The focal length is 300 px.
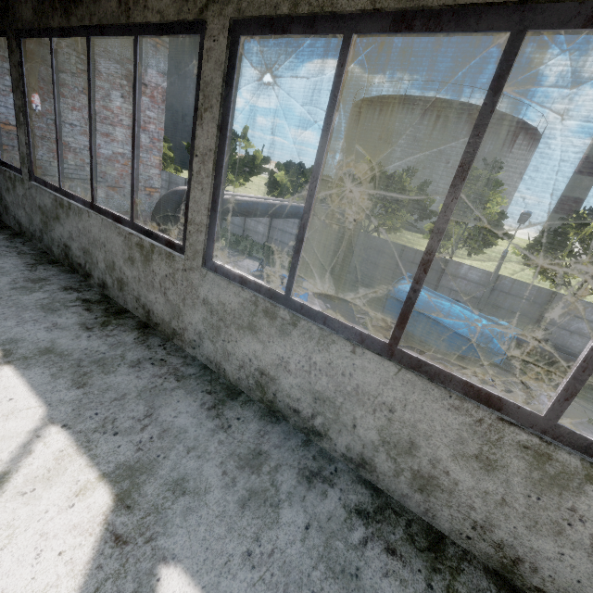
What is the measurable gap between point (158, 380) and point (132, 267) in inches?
47.6

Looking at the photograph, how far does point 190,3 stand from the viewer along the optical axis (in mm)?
1850

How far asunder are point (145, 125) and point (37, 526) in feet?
29.1

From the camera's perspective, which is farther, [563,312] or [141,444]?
[563,312]

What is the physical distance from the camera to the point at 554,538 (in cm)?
134

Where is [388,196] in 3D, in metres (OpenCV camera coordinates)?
(6.78, -7.32, 21.80)

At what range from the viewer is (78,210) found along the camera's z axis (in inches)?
124

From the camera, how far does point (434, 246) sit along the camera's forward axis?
140cm

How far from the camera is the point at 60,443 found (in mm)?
1605

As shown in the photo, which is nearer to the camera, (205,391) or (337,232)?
(205,391)

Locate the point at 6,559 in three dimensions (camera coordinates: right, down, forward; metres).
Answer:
(-1.12, 1.02, 1.15)

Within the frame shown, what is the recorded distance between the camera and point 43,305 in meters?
2.74

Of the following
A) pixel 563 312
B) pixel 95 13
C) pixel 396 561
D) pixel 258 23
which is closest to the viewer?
pixel 396 561

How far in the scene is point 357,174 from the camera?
22906mm

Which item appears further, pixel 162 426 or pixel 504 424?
pixel 162 426

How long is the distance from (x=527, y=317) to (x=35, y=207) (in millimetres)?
22044

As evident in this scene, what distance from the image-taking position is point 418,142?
241ft

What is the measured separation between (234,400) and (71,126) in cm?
767

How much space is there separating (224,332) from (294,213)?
30.6 feet

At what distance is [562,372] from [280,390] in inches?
775

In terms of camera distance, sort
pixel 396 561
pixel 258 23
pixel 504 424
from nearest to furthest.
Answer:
pixel 504 424
pixel 396 561
pixel 258 23

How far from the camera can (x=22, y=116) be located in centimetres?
344

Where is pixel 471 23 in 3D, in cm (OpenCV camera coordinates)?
(69, -108, 117)
